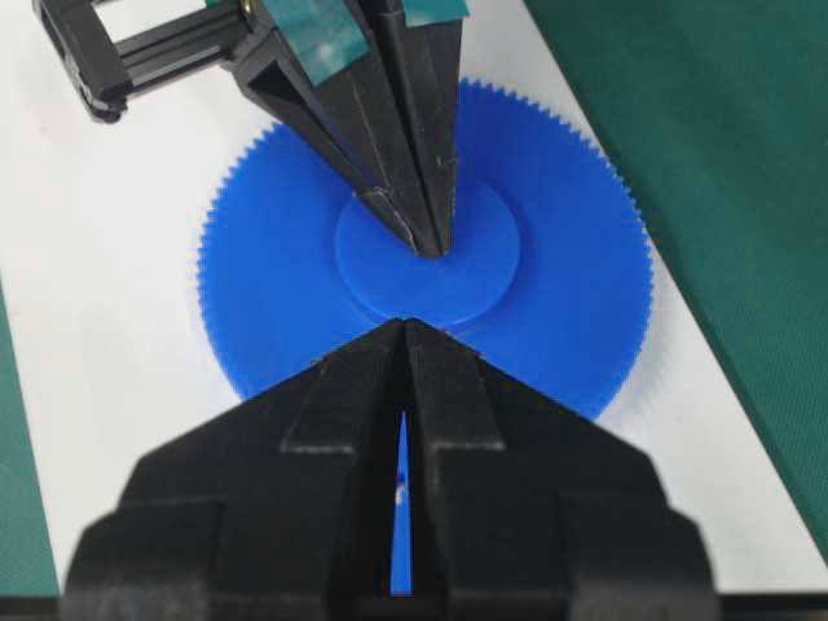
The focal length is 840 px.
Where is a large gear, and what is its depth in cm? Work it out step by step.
Location: (555, 285)
Edge pixels: (205, 229), (649, 255)
Size in the image = √((649 − 205)² + (255 − 229)²) = 445 px
Physical size ≈ 15.5 cm
Distance = focal length × physical size / size in the image = 840 × 15.5 / 445 = 29.3 cm
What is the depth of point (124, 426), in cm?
28.4
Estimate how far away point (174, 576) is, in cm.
6.6
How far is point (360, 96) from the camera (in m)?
0.214
